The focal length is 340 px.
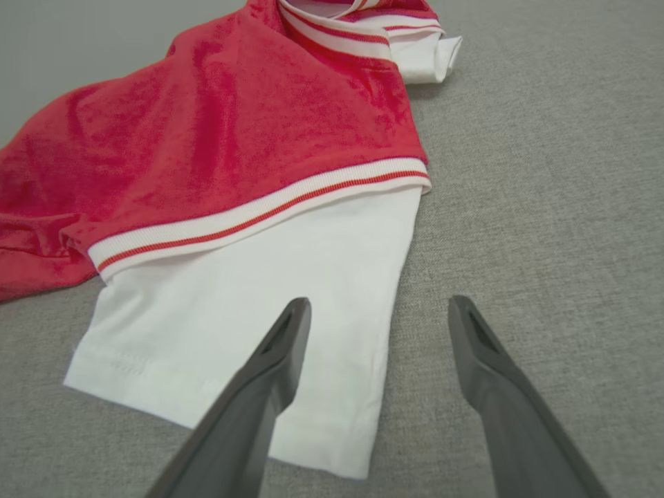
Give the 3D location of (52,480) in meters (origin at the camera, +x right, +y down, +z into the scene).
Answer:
(-0.102, 0.085, 0.132)

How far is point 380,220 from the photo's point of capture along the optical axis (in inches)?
5.61

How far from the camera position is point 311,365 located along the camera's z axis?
0.121m

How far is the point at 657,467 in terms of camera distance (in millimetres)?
78

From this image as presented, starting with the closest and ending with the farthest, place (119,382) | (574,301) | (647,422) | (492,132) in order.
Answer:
(647,422) < (574,301) < (119,382) < (492,132)

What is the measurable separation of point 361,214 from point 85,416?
0.440 feet

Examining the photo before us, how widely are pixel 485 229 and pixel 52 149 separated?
0.214m

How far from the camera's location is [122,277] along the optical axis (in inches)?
5.77

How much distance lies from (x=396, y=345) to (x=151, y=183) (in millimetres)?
129

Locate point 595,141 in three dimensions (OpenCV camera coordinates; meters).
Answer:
(0.121, -0.050, 0.142)

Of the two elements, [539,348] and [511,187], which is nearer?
[539,348]

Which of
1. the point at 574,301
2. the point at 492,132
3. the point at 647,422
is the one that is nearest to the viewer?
the point at 647,422

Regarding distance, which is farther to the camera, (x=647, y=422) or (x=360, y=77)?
(x=360, y=77)

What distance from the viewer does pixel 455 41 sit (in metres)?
0.187

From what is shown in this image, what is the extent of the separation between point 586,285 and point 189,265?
0.514 ft

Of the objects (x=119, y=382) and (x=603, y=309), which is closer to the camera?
(x=603, y=309)

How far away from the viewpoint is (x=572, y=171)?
0.136 metres

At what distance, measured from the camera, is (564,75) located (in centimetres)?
17.7

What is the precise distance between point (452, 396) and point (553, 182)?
99mm

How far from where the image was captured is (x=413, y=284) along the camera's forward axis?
0.129 metres

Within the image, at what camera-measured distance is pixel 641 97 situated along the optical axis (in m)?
0.150

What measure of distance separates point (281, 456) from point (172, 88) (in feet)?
0.600

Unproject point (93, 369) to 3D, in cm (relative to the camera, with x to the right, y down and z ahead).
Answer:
(-8.8, 4.5, 13.6)
